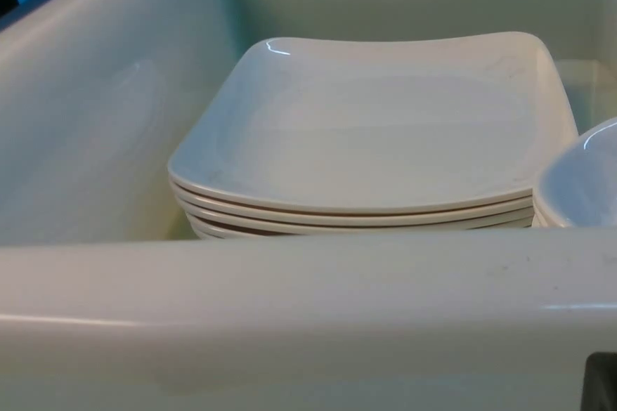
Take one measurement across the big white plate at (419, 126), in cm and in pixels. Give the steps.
Actual size ~ 23.0 cm
Edge pixels: (192, 129), (573, 120)
Size in pixels = sqrt((573 - 192)**2 + (129 - 120)**2) = 381 px
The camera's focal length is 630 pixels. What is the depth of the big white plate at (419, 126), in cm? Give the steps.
Depth = focal length * actual size / size in pixels = 630 * 23.0 / 381 = 38.0 cm
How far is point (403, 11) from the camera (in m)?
0.551
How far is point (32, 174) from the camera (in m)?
0.275
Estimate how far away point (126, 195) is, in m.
0.348
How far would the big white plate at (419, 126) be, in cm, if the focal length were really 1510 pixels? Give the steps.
Depth = focal length * actual size / size in pixels = 1510 * 23.0 / 381 = 91.2 cm
